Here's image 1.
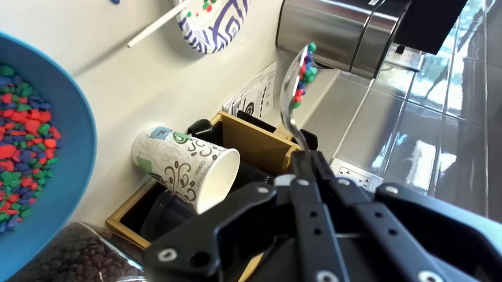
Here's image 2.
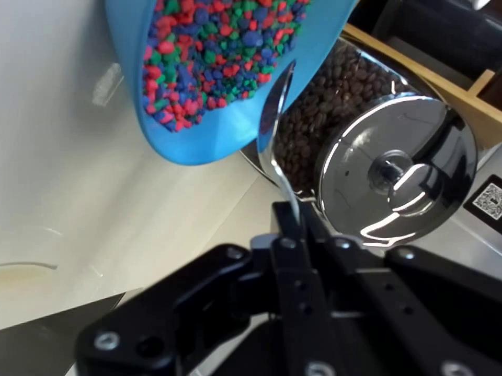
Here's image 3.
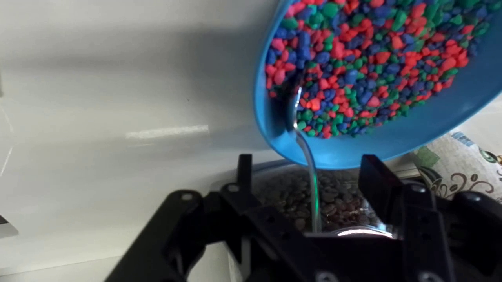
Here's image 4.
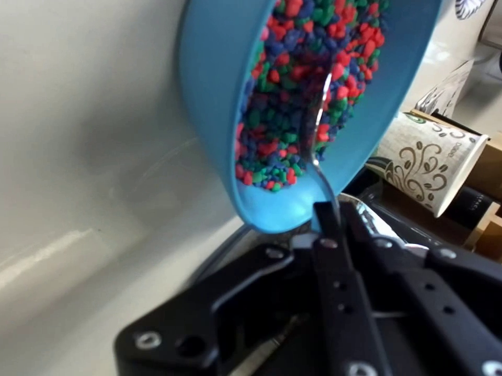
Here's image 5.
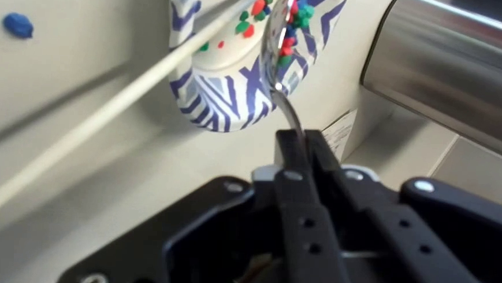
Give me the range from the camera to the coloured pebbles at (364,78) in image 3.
19.6 centimeters
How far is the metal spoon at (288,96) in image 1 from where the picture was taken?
17.2 centimeters
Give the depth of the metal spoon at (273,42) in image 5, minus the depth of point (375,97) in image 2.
-13.2 centimeters
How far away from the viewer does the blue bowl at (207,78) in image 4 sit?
14.7 centimeters
